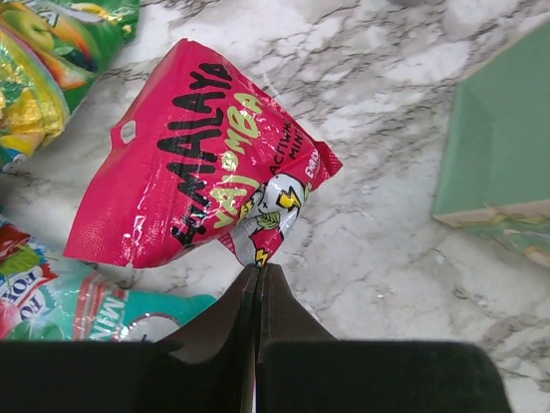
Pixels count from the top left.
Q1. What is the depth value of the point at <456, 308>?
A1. 274 millimeters

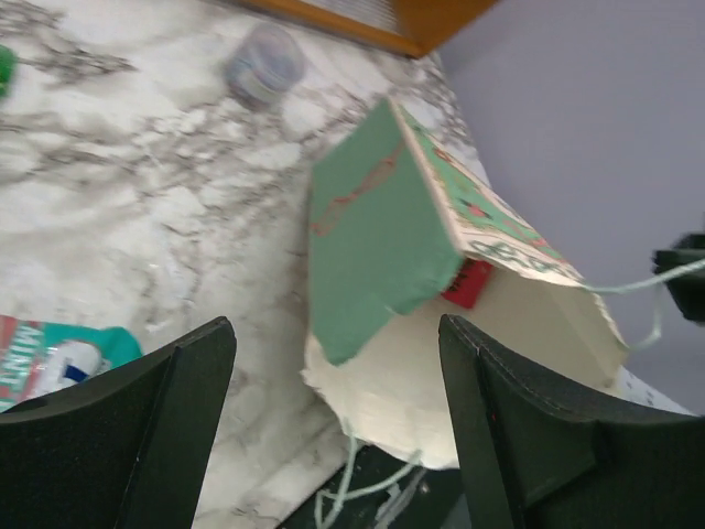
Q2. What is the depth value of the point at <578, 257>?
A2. 737 millimeters

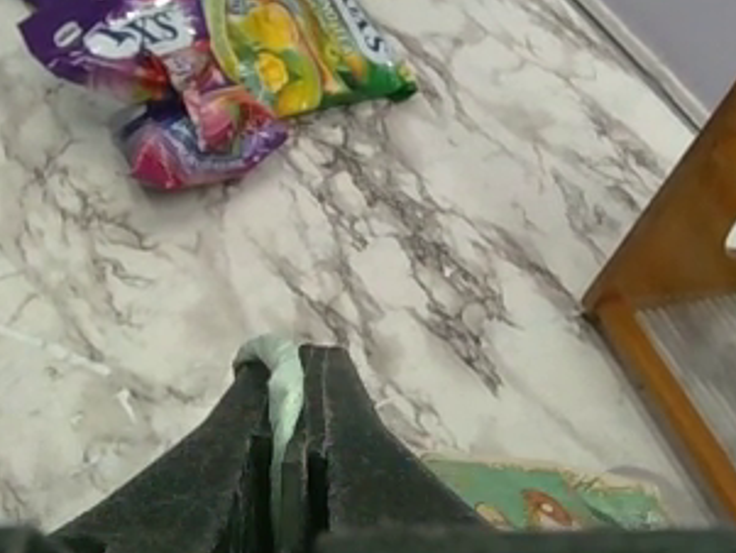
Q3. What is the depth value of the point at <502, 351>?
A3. 579 millimeters

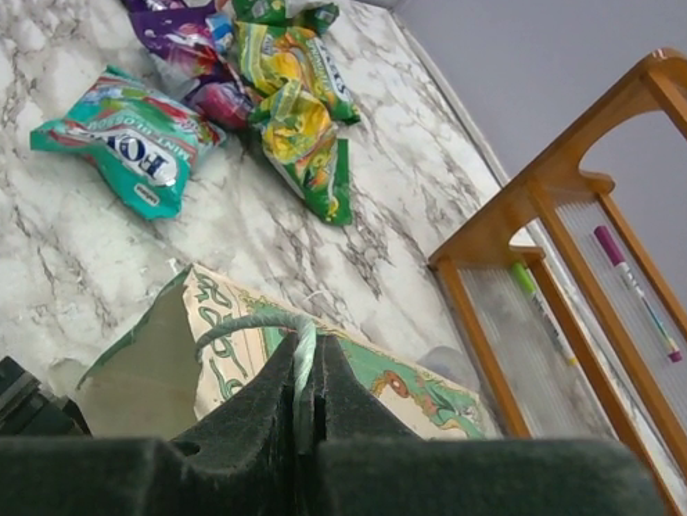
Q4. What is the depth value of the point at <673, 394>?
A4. 446 millimeters

